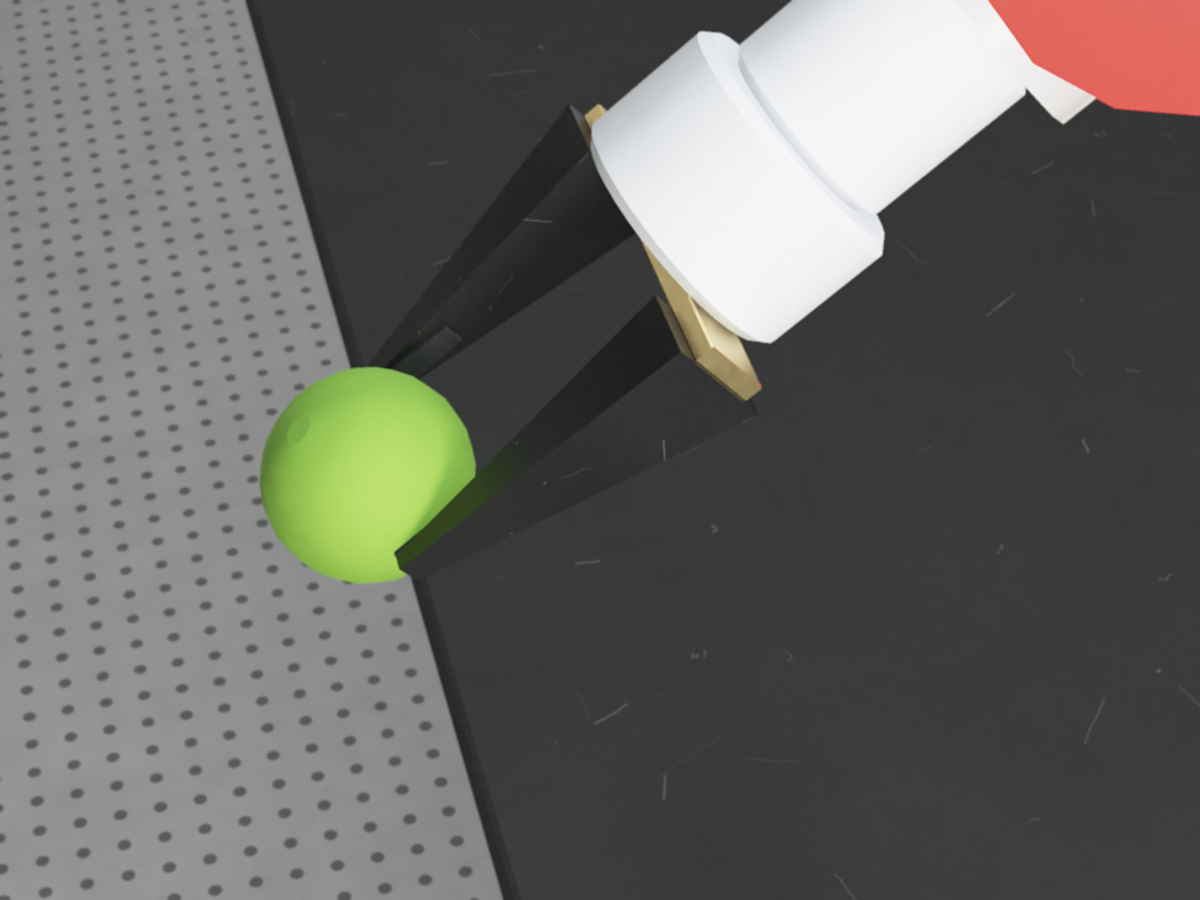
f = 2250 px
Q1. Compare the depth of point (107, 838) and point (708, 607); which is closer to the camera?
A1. Point (708, 607).

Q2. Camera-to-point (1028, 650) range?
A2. About 0.84 meters.

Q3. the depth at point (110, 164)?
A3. About 2.20 meters.

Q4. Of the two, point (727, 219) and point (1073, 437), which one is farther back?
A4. Point (1073, 437).

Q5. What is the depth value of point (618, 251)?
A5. About 1.04 meters.

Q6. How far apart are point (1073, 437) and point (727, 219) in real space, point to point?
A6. About 0.42 meters.

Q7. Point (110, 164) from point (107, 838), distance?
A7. About 0.86 meters.

